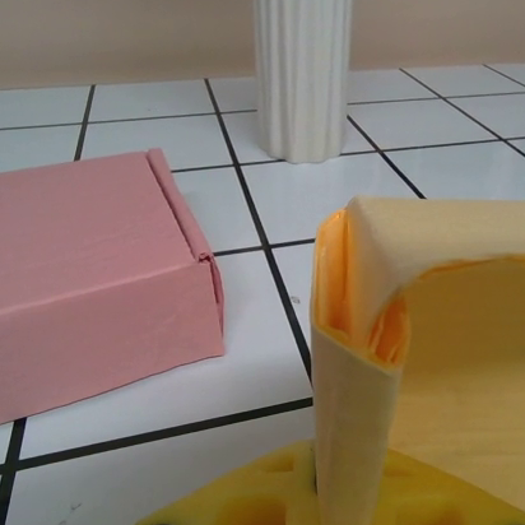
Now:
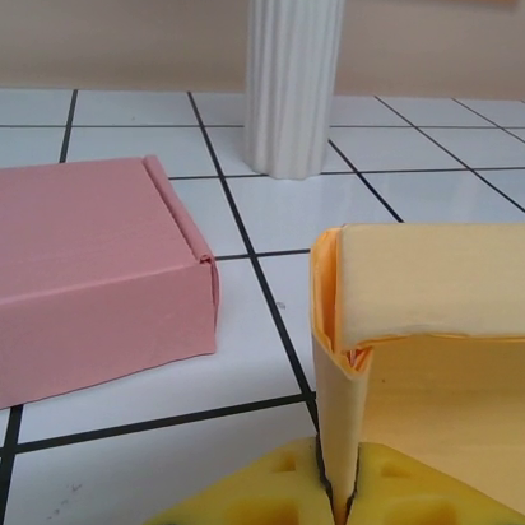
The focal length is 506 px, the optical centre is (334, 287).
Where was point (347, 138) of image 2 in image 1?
[369, 115]
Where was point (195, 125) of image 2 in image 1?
[211, 113]
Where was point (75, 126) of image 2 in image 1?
[91, 123]
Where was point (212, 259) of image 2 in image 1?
[211, 256]
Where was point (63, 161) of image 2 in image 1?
[76, 159]
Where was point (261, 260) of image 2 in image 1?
[276, 251]
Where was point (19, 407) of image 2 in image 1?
[22, 420]
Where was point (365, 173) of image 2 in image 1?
[387, 152]
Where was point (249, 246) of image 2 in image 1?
[263, 237]
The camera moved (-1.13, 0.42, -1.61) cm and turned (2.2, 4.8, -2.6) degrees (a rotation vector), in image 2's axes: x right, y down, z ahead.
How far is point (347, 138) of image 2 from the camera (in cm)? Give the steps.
In image 1: (369, 115)
Lens distortion: small
Without the rotation = (369, 115) rotated by (-2.2, -4.8, 2.6) degrees = (334, 138)
Shift in x = 334 − 347 = -13 px
Pixels from centre = 334 − 334 = 0 px
Depth = (focal length × move right − pixels from centre × move ahead) / shift = (506 × (-1.13) − 0 × (-1.61)) / (-13) = (-571.78 − 0) / (-13) = -571.78 / (-13) = 44.0 cm
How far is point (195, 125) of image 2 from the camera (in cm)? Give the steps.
In image 1: (211, 113)
Lens distortion: small
Without the rotation = (211, 113) rotated by (-2.2, -4.8, 2.6) degrees = (175, 124)
Shift in x = 175 − 195 = -20 px
Pixels from centre = 175 − 334 = -159 px
Depth = (focal length × move right − pixels from centre × move ahead) / shift = (506 × (-1.13) − (-159) × (-1.61)) / (-20) = (-571.78 − 255.99) / (-20) = -827.77 / (-20) = 41.4 cm
